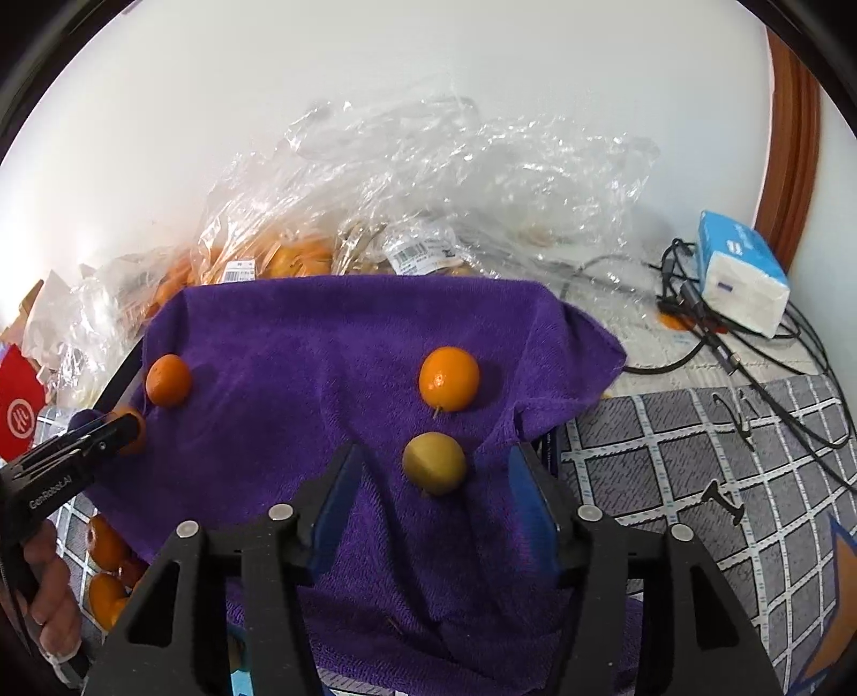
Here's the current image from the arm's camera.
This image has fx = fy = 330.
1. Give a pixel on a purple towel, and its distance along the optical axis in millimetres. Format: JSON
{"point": [322, 343], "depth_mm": 216}
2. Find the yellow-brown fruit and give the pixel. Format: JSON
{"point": [434, 463]}
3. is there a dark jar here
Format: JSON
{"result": false}
